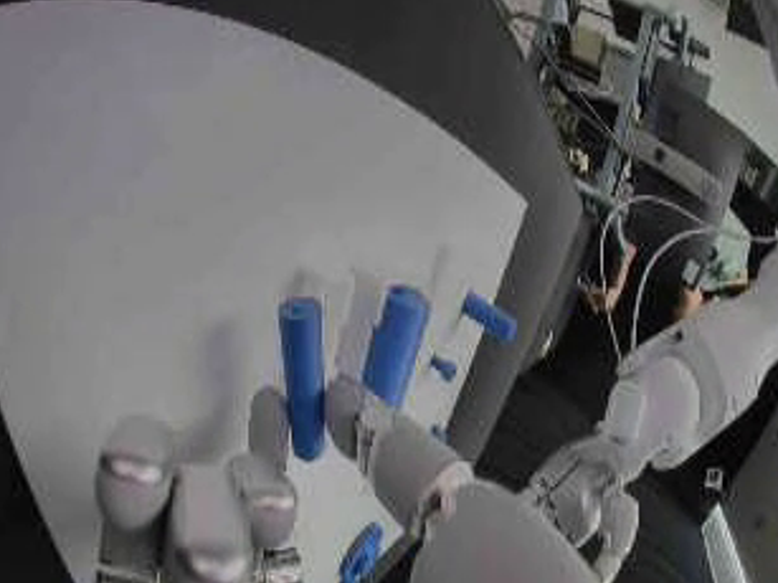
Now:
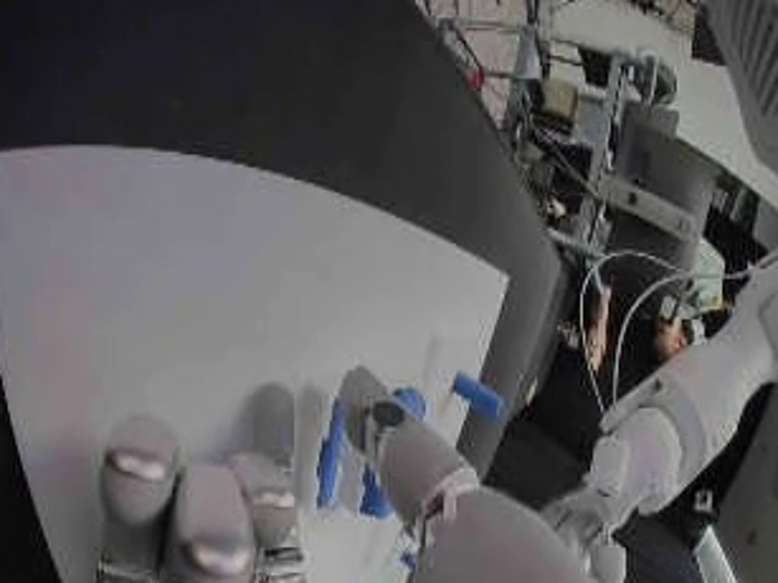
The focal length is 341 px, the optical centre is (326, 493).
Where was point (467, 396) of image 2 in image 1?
[480, 320]
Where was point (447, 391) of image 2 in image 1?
[457, 310]
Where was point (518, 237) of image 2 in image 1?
[538, 163]
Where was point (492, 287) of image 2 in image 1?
[510, 209]
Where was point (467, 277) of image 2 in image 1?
[483, 191]
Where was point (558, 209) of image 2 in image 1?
[582, 161]
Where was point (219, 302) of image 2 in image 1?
[209, 161]
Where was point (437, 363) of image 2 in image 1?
[447, 270]
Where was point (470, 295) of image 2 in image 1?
[485, 210]
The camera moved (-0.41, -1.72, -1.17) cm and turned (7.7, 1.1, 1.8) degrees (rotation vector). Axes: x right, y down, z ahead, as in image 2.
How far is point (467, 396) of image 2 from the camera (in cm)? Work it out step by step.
In image 1: (480, 320)
Lens distortion: too large to triangulate
Depth ≈ 26.2 cm
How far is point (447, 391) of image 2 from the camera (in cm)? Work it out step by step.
In image 1: (457, 310)
Lens distortion: too large to triangulate
Depth ≈ 27.4 cm
